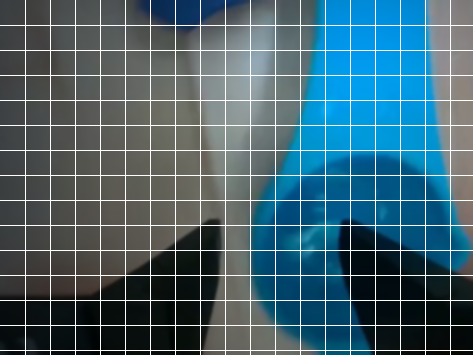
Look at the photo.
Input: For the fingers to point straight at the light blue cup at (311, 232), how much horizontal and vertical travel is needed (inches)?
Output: 0.4 inches to the right, 0.0 inches up.
